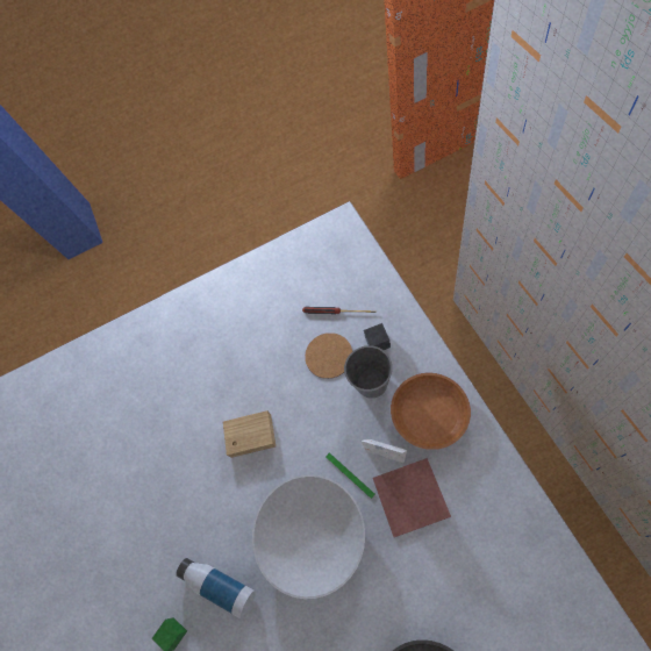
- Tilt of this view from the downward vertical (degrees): 26 deg
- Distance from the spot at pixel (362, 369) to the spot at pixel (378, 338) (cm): 6.1cm
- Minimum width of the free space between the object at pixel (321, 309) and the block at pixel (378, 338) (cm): 3.7cm
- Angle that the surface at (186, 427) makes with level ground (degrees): 0 deg
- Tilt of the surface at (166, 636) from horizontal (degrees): 1 deg
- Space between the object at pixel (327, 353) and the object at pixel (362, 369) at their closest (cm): 2.3cm
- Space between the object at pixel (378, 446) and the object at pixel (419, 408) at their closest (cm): 1.4cm
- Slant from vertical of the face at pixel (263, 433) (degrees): 89 deg
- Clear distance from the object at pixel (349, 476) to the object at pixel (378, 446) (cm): 4.1cm
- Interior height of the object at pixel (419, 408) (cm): 1.9cm
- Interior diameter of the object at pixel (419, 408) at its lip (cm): 12.1cm
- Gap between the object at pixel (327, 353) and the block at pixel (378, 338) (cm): 3.0cm
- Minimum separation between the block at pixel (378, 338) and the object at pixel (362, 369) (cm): 2.1cm
